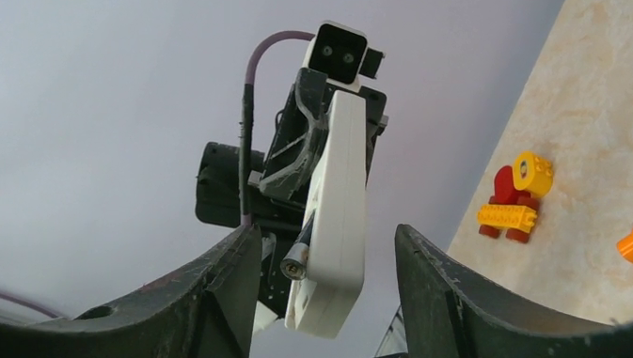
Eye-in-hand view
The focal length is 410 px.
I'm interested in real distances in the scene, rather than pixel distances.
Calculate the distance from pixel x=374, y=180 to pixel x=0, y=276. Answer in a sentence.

It comes to 64.7 cm.

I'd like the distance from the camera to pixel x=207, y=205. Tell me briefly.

Roughly 36.6 cm.

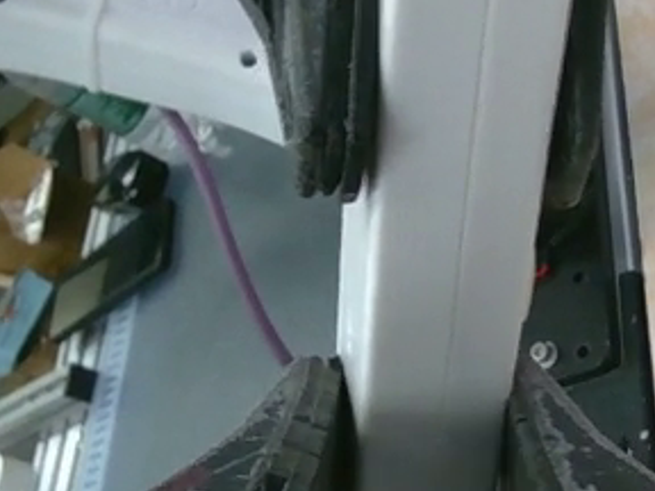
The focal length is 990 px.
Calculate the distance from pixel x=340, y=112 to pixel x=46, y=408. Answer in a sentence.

It comes to 80.4 cm.

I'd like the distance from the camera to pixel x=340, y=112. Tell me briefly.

Roughly 10.3 cm.

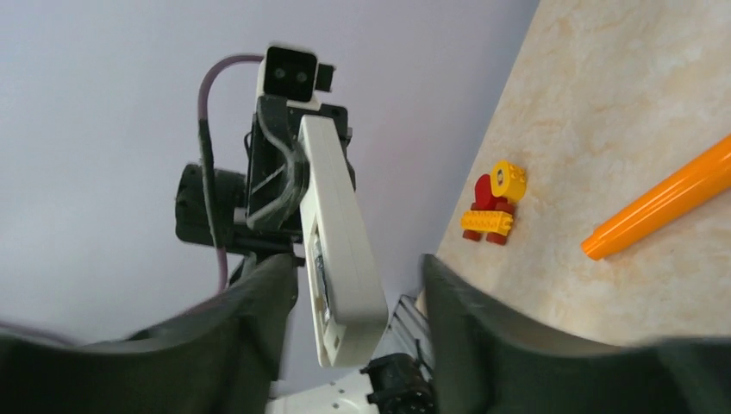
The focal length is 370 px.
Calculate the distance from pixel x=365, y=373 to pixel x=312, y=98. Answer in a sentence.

It comes to 34.3 cm.

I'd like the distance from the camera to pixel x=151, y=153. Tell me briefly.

Roughly 62.7 cm.

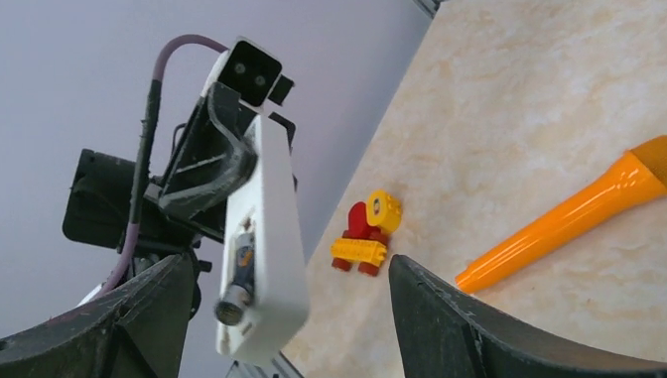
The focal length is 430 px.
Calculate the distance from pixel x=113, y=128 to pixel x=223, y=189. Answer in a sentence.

It comes to 50.1 cm.

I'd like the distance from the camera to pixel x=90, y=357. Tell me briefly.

Roughly 7.2 cm.

